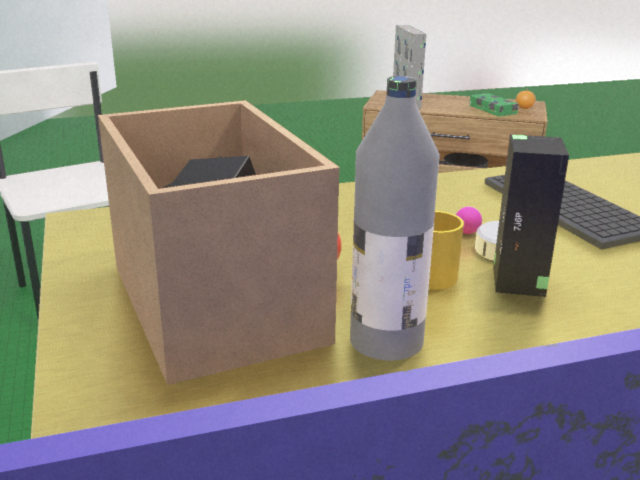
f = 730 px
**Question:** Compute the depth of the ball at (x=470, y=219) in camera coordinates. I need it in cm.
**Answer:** Approx. 112 cm

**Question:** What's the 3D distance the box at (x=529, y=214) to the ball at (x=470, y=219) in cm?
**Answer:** Approx. 20 cm

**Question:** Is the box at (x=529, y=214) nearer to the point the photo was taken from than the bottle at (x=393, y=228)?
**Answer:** No

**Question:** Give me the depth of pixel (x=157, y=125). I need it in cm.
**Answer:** Approx. 96 cm

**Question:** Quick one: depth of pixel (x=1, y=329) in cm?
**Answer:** Approx. 263 cm

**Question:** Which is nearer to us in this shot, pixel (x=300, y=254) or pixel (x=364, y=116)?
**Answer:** Pixel (x=300, y=254)

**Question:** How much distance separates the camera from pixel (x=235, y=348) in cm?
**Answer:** Approx. 80 cm

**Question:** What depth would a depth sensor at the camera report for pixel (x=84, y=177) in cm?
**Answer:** Approx. 274 cm

